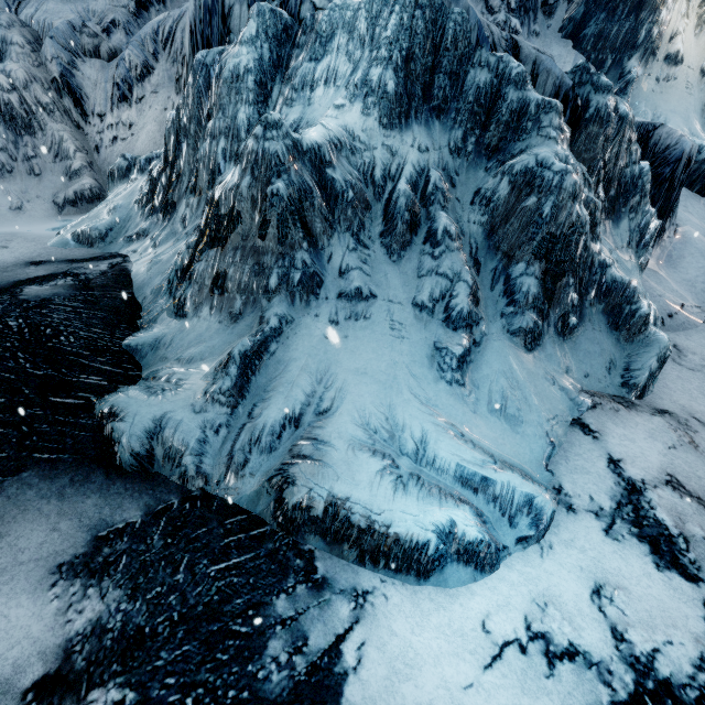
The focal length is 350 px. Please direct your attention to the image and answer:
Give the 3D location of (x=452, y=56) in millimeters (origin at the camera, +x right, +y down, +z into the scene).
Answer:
(1742, -5169, 6160)

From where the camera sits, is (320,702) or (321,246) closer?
(320,702)

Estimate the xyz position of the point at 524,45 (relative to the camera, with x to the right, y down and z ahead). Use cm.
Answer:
(329, -586, 673)

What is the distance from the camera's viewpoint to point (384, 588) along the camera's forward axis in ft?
12.1

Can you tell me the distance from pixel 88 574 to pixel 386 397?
11.6 ft

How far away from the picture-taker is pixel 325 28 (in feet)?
20.8

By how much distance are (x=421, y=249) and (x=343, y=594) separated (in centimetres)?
489

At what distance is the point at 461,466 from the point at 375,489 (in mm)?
1215

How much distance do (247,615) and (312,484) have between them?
4.07ft

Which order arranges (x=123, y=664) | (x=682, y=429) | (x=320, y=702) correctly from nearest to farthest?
(x=123, y=664) < (x=320, y=702) < (x=682, y=429)

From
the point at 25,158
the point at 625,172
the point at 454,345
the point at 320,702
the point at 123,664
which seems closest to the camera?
the point at 123,664

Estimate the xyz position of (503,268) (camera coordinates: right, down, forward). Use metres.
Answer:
(2.56, -1.42, 5.95)

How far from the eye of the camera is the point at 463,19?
6.02 m

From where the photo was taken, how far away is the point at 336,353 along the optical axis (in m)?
5.10

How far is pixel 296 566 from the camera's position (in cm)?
371

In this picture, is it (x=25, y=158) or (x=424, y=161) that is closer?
(x=424, y=161)

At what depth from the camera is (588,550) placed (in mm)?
4113

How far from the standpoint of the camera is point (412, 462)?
4293 millimetres

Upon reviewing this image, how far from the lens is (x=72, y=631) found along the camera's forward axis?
2.80m

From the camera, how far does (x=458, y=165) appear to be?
6.33 meters

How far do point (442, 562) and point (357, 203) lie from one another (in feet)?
16.5

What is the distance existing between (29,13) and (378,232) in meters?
12.9

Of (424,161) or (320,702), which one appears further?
(424,161)
